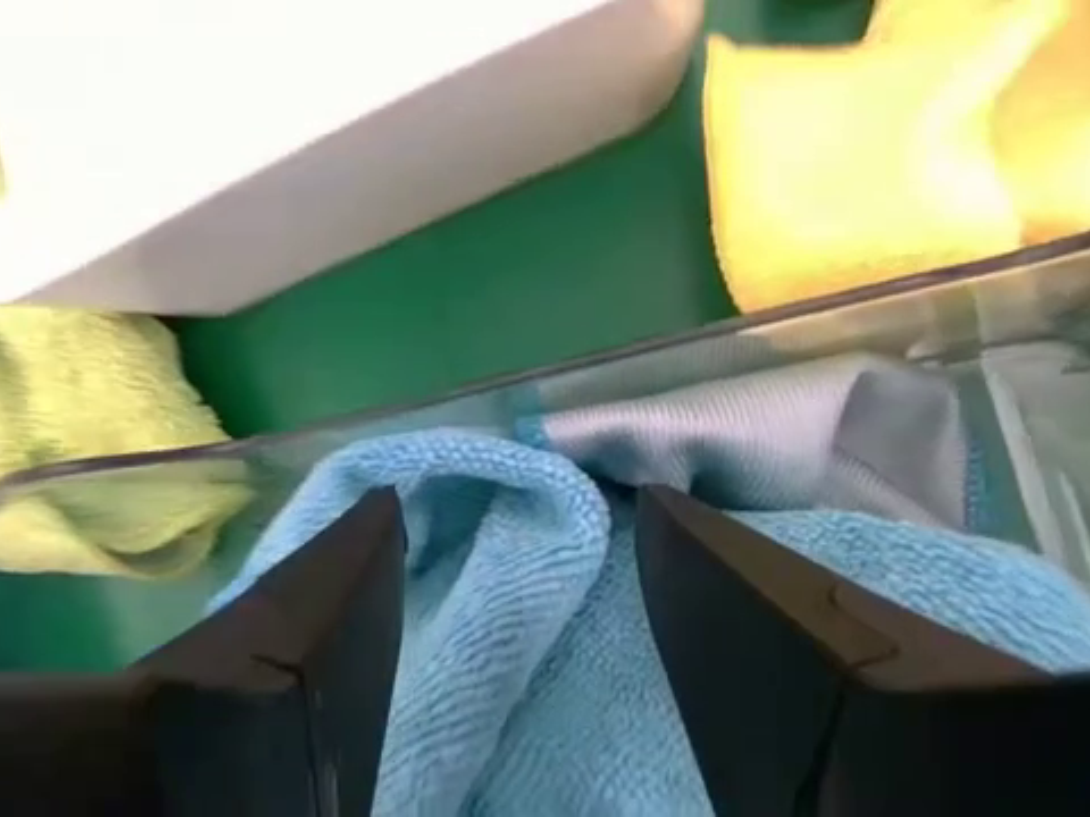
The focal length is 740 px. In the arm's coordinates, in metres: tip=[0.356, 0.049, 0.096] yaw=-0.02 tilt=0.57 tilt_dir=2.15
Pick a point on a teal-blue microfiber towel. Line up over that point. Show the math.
Teal-blue microfiber towel: pixel (532, 711)
Where the gripper would land: (550, 531)
Gap right in the picture ≈ -0.003 m
Gap up in the picture ≈ -0.030 m
Picture right, in the arm's axes = (cos(yaw), sin(yaw)) = (cos(-0.02), sin(-0.02)) = (1.000, -0.020)
Picture up, in the arm's axes = (-sin(yaw), cos(yaw)) = (0.020, 1.000)
Move = gap right * picture right + gap up * picture up = -0.003 * (1.000, -0.020) + (-0.030) * (0.020, 1.000) = (-0.004, -0.030) m
New position = tip + move = (0.356, 0.049) + (-0.004, -0.030) = (0.352, 0.019) m
Distance to move = sqrt((-0.004)^2 + (-0.030)^2) = 0.030 m
Already lined up (within 0.02 m)? 0.030 >= 0.02, so no
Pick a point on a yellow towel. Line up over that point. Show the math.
Yellow towel: pixel (7, 386)
Where the gripper would land: (550, 531)
Gap right in the picture ≈ -0.184 m
Gap up in the picture ≈ 0.038 m
Picture right, in the arm's axes = (cos(yaw), sin(yaw)) = (cos(-0.02), sin(-0.02)) = (1.000, -0.020)
Picture up, in the arm's axes = (-sin(yaw), cos(yaw)) = (0.020, 1.000)
Move = gap right * picture right + gap up * picture up = -0.184 * (1.000, -0.020) + 0.038 * (0.020, 1.000) = (-0.183, 0.042) m
New position = tip + move = (0.356, 0.049) + (-0.183, 0.042) = (0.173, 0.091) m
Distance to move = sqrt((-0.183)^2 + 0.042^2) = 0.188 m
Already lined up (within 0.02 m)? 0.188 >= 0.02, so no
